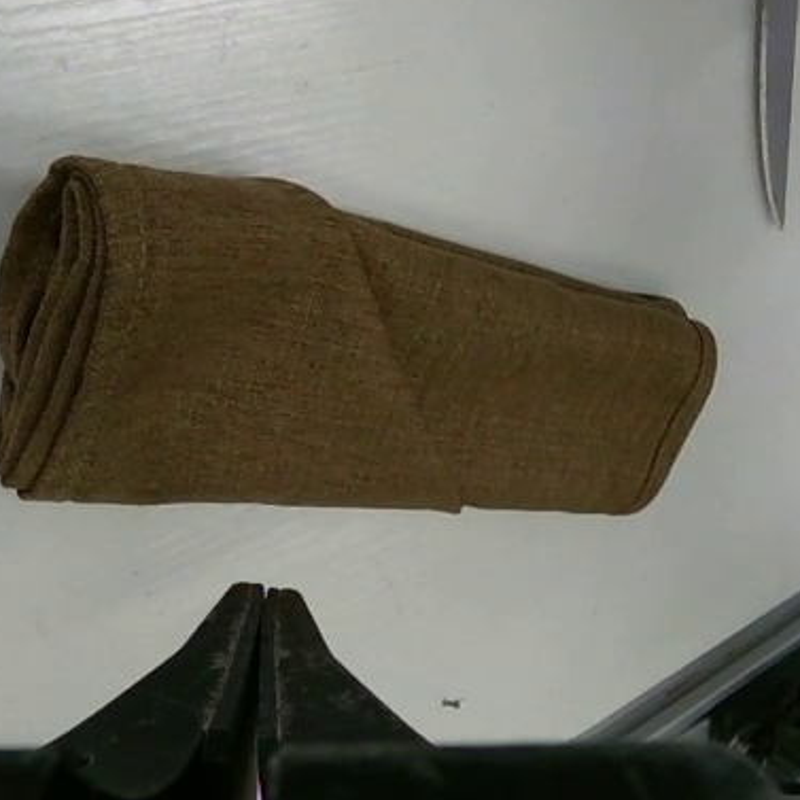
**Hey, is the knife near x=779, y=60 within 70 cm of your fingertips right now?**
Yep.

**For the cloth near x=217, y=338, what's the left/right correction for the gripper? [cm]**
Should be 1.4 cm left.

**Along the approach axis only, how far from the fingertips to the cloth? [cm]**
Close to 8.3 cm.

